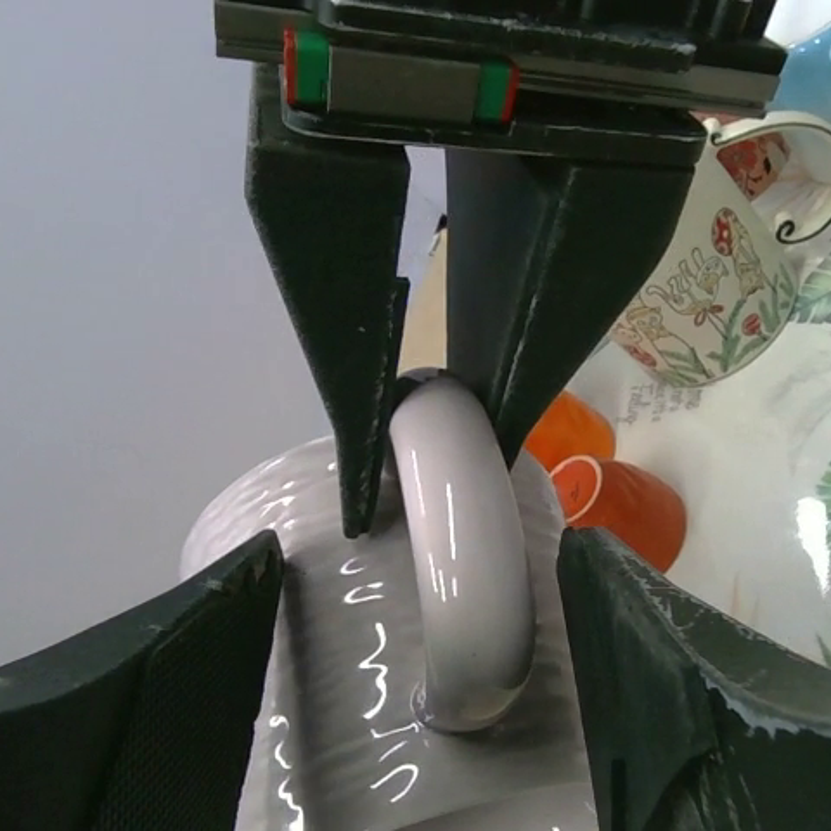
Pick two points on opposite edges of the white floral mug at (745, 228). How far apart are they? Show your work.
Real size ≈ 15.9 cm
Opposite edges: (675, 385), (797, 113)
Size in pixels = √((797 − 675)² + (385 − 113)²) = 298 px
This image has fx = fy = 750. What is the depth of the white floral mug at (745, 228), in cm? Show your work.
Depth = focal length × real size ÷ size in pixels = 750 × 15.9 ÷ 298 = 40.0 cm
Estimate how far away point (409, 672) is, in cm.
13.2
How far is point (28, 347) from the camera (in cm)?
57.1
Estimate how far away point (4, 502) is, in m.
0.549
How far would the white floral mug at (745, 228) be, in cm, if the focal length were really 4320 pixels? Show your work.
Depth = focal length × real size ÷ size in pixels = 4320 × 15.9 ÷ 298 = 230.5 cm
